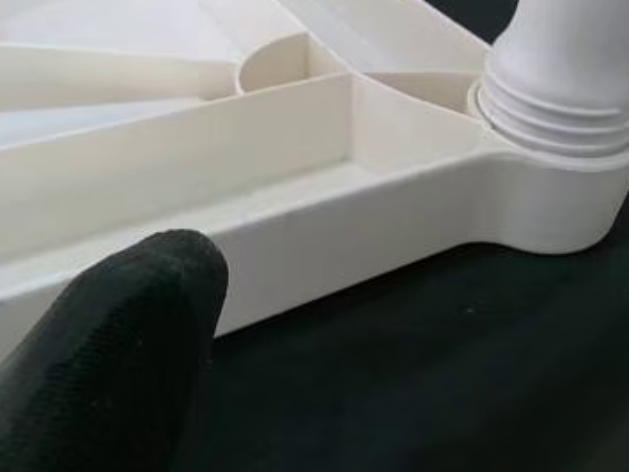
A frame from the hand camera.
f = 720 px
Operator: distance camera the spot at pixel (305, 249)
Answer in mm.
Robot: 194 millimeters
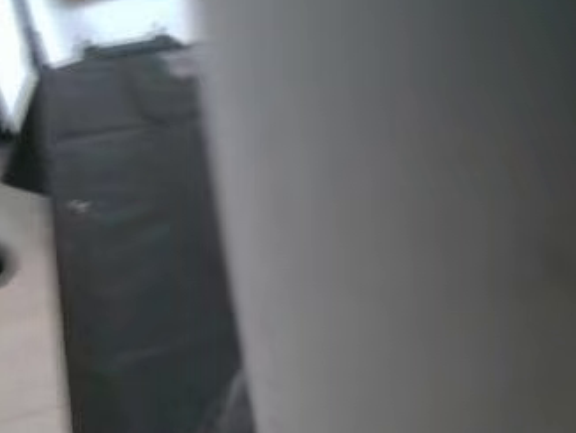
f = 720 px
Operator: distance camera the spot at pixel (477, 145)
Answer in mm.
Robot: 42 millimeters
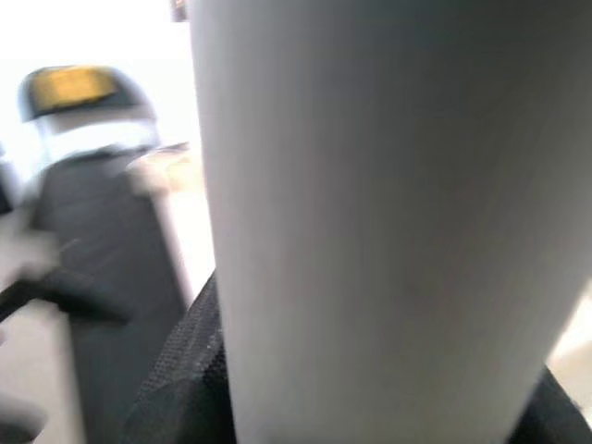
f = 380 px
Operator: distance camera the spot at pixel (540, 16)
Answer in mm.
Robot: 36 millimeters
